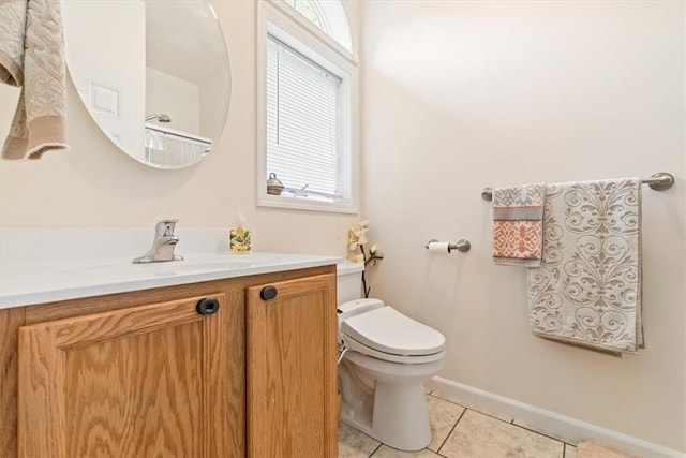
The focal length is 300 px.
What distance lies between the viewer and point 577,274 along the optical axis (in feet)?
3.97

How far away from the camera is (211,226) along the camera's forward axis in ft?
3.99

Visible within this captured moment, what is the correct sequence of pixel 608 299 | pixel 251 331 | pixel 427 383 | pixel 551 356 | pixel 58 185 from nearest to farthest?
pixel 251 331, pixel 58 185, pixel 608 299, pixel 551 356, pixel 427 383

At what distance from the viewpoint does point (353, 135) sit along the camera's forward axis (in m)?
1.98

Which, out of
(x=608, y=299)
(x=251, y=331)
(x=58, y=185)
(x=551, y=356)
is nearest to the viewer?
(x=251, y=331)

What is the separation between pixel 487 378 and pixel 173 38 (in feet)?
6.71

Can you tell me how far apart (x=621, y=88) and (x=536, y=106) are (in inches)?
11.3

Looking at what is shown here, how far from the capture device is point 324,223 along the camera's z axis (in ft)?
5.66

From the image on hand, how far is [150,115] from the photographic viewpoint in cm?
107

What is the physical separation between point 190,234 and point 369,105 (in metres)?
1.41

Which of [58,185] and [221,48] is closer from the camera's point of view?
[58,185]

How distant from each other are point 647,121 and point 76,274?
1.87m

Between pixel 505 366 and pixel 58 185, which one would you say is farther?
pixel 505 366

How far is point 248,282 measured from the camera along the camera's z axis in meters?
0.74

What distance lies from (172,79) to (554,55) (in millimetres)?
1616

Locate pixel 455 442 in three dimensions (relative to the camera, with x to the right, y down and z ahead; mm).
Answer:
(473, 900, 1273)

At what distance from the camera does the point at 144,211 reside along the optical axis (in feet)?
3.41

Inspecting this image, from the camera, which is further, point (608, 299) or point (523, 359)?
point (523, 359)

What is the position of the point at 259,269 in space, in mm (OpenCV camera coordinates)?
(-209, 102, 758)

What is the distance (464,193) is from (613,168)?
1.92ft

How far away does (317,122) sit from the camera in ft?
6.28

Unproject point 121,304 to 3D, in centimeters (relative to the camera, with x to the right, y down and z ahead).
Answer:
(-39, 13, 54)

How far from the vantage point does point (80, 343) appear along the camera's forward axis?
482mm
